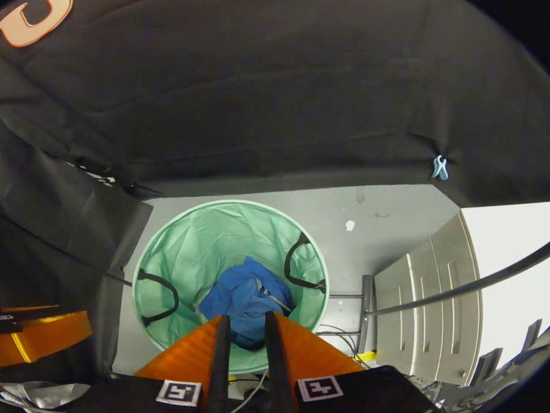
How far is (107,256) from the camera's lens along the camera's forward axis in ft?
2.915

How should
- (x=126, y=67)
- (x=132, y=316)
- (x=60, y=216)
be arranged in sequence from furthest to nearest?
(x=132, y=316) > (x=60, y=216) > (x=126, y=67)

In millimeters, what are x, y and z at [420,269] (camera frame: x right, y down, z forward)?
(378, 172, 507)

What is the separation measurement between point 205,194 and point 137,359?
1010 mm

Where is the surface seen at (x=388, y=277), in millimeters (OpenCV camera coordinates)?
(395, 262, 717)

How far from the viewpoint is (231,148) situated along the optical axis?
2.656 ft

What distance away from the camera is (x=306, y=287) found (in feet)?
1.609

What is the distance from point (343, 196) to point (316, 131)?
17.84 inches

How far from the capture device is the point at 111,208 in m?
0.898

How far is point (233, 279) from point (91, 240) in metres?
0.669

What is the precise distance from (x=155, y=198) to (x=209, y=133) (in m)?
0.644

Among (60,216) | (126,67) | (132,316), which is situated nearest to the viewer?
(126,67)

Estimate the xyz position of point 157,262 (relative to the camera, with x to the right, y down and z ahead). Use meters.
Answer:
(-0.276, 0.150, 0.500)

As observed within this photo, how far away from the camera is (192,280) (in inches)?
26.48

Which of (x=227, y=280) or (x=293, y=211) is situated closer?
(x=227, y=280)

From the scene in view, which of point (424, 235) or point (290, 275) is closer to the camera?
point (290, 275)

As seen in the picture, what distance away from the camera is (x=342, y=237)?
100.4 cm

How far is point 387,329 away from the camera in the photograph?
63.2cm

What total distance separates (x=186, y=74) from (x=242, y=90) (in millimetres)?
163

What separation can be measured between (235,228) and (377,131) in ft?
2.075

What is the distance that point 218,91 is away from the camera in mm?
583

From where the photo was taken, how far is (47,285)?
57.1 cm

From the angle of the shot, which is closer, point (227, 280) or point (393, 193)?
point (227, 280)
